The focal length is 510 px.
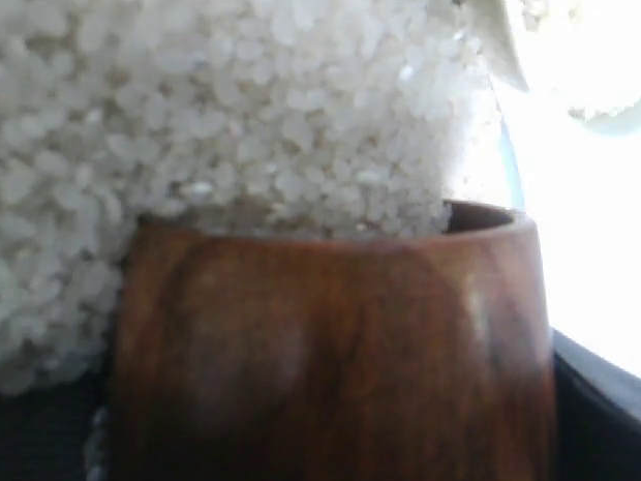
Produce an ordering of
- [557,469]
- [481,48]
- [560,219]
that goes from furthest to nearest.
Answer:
[560,219]
[481,48]
[557,469]

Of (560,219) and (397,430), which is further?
(560,219)

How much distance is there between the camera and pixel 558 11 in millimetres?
117

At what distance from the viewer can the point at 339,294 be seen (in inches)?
2.57

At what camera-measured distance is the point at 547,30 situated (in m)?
0.118

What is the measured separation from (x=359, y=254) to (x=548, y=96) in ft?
0.291

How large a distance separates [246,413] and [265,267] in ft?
0.060

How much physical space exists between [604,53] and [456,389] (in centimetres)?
11.0

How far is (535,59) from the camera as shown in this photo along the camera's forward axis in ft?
0.391

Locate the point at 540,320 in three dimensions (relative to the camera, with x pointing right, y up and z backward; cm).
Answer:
(3.5, -1.3, -8.2)

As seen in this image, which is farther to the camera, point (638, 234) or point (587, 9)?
point (638, 234)

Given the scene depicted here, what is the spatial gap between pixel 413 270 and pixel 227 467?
34 millimetres

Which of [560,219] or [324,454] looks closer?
[324,454]

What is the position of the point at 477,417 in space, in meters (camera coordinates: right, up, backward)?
(0.021, -0.024, -0.070)

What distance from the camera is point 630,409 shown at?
0.074 meters

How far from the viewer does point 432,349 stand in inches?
2.66

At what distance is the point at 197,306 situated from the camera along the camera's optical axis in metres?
0.068

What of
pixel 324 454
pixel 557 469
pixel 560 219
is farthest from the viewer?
pixel 560 219

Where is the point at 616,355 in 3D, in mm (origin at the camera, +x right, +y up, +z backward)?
(187, -72, -328)

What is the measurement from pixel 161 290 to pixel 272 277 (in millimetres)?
17

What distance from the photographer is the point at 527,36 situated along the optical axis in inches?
4.51

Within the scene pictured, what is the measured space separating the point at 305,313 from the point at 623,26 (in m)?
0.124

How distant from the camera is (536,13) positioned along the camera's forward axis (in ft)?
0.375
